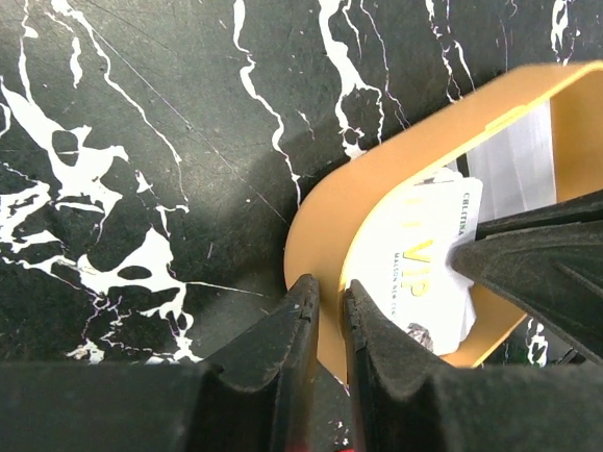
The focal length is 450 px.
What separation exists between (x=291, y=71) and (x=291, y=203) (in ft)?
0.156

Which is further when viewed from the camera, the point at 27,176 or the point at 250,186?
the point at 250,186

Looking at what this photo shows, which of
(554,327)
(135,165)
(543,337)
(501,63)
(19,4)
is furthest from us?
(543,337)

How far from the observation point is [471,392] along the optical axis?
3.1 centimetres

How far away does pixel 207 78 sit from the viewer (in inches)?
5.67

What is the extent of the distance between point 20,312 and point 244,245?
0.070m

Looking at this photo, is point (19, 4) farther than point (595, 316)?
No

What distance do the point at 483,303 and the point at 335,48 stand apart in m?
0.140

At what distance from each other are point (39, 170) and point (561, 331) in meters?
0.178

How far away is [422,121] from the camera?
198mm

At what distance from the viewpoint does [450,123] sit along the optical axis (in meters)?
0.169

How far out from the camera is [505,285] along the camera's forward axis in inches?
6.53

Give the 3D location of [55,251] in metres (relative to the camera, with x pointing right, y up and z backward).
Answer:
(-0.070, -0.007, -0.134)

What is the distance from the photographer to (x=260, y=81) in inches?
6.05

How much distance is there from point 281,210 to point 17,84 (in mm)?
88

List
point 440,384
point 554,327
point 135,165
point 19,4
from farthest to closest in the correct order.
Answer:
point 554,327 → point 135,165 → point 19,4 → point 440,384

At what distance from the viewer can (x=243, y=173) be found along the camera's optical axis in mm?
159

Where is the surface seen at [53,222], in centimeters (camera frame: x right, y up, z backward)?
(-6.9, 0.1, -13.2)

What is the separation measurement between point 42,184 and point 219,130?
53 millimetres

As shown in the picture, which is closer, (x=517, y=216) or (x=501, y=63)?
(x=517, y=216)

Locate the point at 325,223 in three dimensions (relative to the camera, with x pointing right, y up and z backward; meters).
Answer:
(0.008, 0.001, -0.150)

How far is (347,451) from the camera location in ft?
0.743

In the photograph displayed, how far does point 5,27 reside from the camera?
4.53 inches
